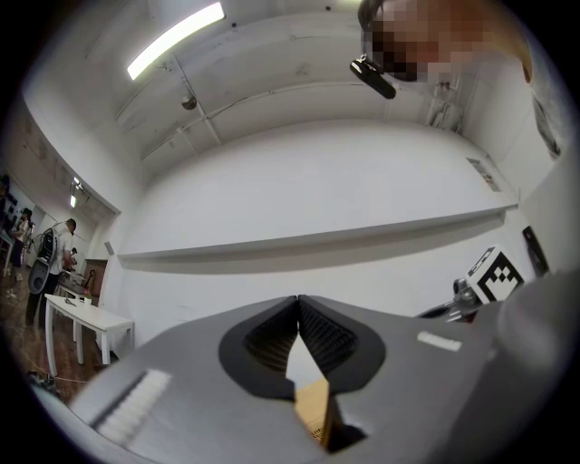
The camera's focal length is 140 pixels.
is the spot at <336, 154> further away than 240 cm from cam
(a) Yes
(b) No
b
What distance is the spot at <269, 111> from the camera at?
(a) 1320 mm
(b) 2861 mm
a
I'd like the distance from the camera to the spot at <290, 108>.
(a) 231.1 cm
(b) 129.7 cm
b
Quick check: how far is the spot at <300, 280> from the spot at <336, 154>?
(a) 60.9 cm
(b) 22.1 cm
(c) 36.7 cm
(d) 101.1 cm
d
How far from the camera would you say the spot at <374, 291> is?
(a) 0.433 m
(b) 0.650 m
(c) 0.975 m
b
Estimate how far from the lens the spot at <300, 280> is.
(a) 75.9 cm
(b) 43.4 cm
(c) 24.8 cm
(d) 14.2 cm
a
